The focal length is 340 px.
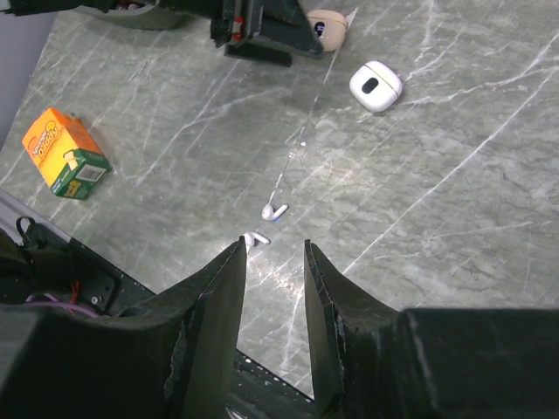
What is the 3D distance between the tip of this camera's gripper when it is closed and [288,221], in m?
0.255

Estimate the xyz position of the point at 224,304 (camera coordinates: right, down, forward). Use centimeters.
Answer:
(-1.8, 2.9, 10.2)

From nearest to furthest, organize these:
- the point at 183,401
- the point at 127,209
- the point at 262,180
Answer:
the point at 183,401, the point at 262,180, the point at 127,209

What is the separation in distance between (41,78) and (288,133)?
1.535ft

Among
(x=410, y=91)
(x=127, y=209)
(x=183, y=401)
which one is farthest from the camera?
(x=127, y=209)

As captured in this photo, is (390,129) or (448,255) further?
(390,129)

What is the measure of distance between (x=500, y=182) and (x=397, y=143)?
0.107 m

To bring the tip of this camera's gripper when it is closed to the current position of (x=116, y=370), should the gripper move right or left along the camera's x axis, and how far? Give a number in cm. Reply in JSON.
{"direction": "left", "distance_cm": 1.8}

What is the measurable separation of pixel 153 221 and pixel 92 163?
119mm

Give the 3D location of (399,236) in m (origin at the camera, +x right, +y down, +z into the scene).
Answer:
(0.120, 0.031, 0.362)

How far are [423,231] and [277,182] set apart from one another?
0.568 ft

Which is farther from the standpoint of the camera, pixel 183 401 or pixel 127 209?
pixel 127 209

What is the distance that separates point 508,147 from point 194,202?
363 mm

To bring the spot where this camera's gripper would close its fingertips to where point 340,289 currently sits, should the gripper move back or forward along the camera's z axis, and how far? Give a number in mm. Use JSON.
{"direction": "back", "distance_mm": 57}

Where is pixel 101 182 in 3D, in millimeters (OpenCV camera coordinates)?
(-274, -38, 508)

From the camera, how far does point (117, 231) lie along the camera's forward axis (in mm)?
488

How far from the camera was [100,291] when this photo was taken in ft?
1.558

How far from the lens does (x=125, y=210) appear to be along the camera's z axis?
1.597ft

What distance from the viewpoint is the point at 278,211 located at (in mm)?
405

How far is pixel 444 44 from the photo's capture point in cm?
36.8

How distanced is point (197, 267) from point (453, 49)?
38.9 cm

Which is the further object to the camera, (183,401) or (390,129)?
(390,129)

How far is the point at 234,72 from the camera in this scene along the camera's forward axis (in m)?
0.452

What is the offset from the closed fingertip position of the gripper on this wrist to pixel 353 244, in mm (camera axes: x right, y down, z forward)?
(79, 22, 228)

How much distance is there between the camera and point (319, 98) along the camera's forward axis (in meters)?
0.409

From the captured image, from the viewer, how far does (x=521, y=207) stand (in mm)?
328

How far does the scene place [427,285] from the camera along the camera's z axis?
0.348m
